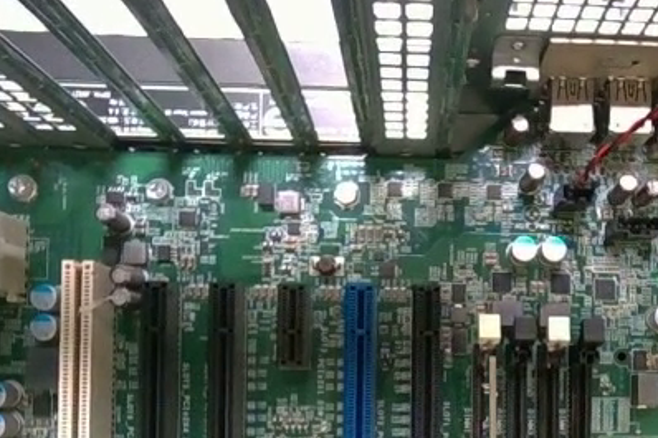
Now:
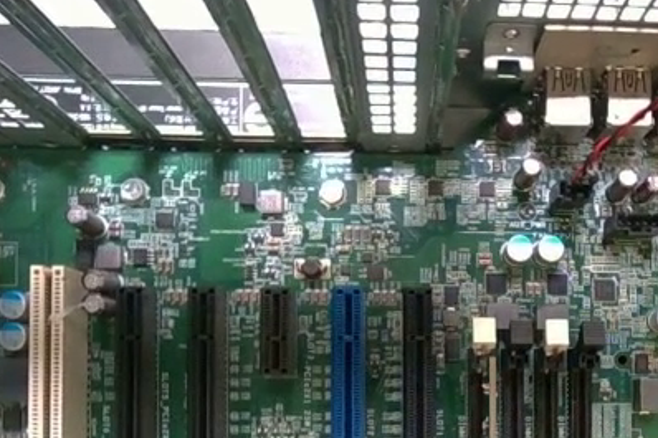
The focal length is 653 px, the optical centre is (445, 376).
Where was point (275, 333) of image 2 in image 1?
[291, 326]
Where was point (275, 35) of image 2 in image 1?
[296, 44]
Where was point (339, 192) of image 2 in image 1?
[353, 194]
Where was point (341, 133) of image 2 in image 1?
[355, 137]
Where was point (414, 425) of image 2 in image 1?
[421, 416]
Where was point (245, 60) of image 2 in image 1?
[269, 69]
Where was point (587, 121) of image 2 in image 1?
[590, 128]
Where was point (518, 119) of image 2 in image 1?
[524, 126]
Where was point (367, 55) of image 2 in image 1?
[383, 66]
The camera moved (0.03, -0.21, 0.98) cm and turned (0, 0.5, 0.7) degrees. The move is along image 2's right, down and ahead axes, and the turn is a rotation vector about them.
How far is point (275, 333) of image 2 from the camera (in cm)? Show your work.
Same point in image 1: (291, 326)
Lens distortion: small
Without the rotation = (291, 326) rotated by (0, -0.5, -0.7) degrees = (284, 328)
Shift in x = 284 − 275 = 9 px, too small to triangulate
Estimated depth ≈ 19.1 cm
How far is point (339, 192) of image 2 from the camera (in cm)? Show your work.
Same point in image 1: (353, 194)
Lens distortion: small
Without the rotation = (353, 194) rotated by (0, -0.5, -0.7) degrees = (345, 195)
Shift in x = 345 − 339 = 6 px, too small to triangulate
Estimated depth ≈ 19.6 cm
